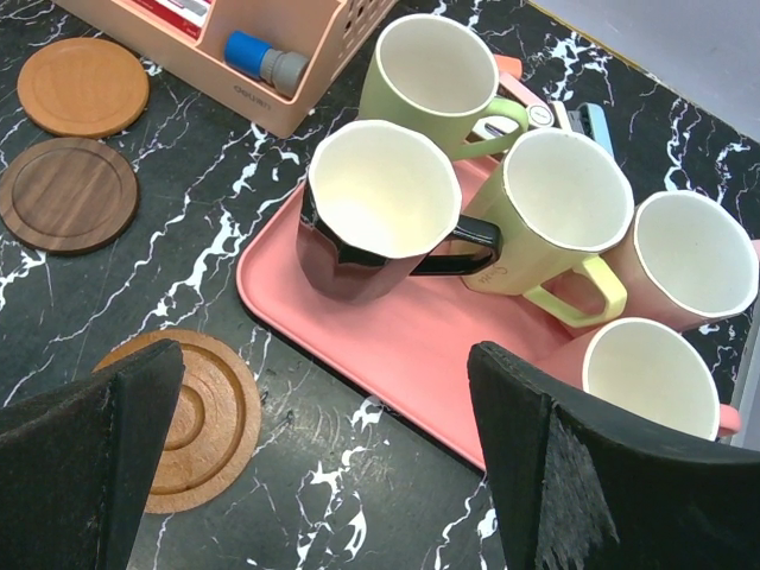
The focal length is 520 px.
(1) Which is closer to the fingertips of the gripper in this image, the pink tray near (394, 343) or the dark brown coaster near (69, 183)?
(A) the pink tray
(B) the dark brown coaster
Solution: A
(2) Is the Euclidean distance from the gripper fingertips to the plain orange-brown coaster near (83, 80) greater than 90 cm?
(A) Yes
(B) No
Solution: B
